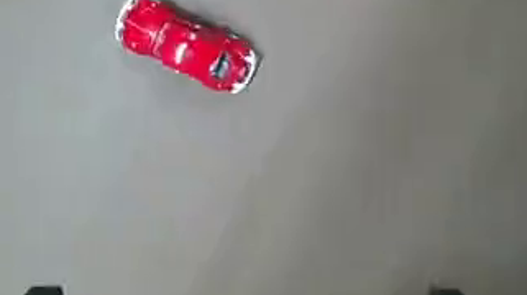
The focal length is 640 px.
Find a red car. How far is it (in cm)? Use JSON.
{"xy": [202, 51], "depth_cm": 50.0}
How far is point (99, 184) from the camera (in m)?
0.560
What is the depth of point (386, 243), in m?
0.563
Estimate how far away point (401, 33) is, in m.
0.526
